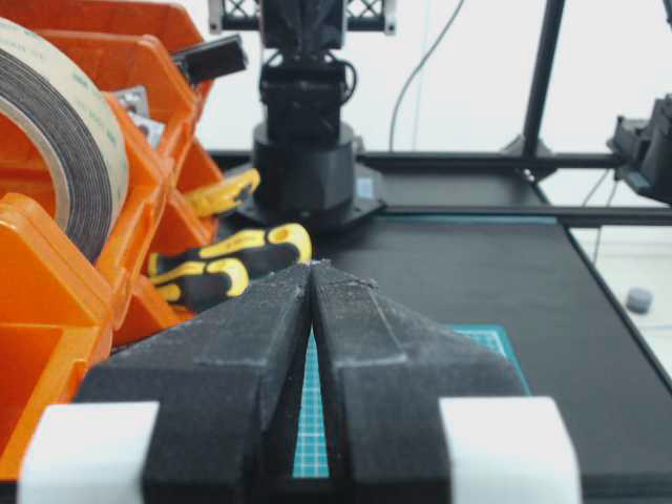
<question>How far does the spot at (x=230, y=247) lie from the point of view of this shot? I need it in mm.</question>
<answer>Estimated at 542 mm.</answer>
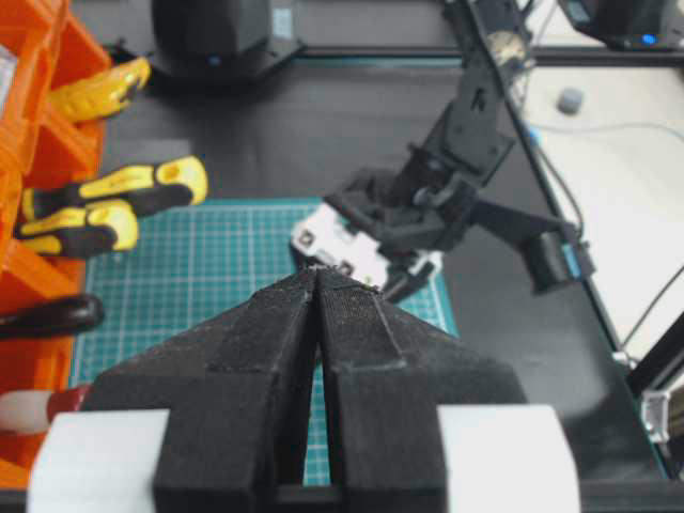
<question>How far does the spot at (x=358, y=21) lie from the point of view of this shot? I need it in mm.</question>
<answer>Estimated at 812 mm.</answer>
